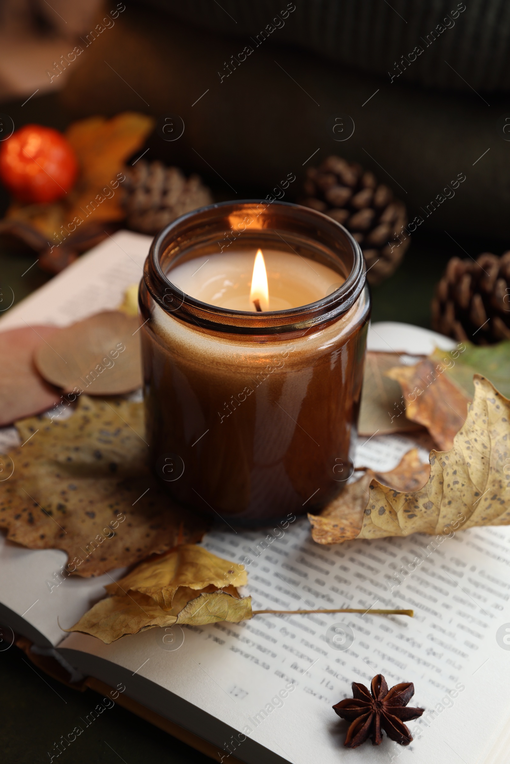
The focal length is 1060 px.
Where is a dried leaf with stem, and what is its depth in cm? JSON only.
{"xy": [179, 596], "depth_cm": 31.9}
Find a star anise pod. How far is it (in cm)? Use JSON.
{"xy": [378, 713], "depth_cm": 29.7}
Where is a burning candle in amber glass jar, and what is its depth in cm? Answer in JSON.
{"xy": [252, 359], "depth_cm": 30.6}
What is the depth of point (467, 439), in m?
0.329
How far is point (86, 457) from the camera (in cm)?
37.2
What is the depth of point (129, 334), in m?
0.426
